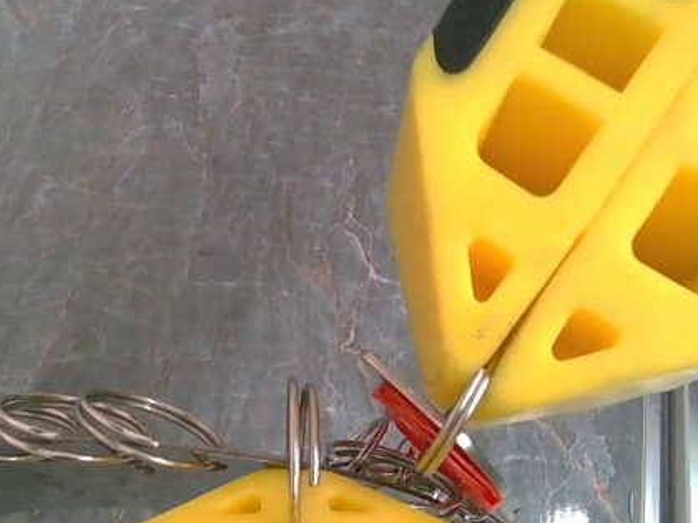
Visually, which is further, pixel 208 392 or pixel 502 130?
pixel 208 392

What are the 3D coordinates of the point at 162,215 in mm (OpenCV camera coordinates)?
(-105, -26, 358)

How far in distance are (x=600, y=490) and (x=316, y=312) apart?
0.153 meters

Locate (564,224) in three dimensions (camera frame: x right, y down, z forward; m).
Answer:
(0.022, -0.004, 0.070)

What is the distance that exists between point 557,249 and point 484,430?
25.5 centimetres

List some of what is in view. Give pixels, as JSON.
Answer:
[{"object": "keyring", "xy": [12, 437]}, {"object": "red-tagged key", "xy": [461, 469]}]

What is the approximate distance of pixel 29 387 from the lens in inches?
11.30

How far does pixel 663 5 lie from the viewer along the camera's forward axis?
7.0 centimetres

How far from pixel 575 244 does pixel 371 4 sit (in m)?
0.483

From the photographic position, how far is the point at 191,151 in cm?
38.9

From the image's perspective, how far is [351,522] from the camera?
0.246 ft

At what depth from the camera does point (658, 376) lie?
0.224 feet

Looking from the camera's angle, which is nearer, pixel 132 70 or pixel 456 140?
pixel 456 140

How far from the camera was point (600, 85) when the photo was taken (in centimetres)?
7.0

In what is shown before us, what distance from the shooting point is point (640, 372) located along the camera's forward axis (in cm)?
6.8

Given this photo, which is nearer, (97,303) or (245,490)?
(245,490)

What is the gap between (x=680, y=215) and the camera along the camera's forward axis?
7.3 cm
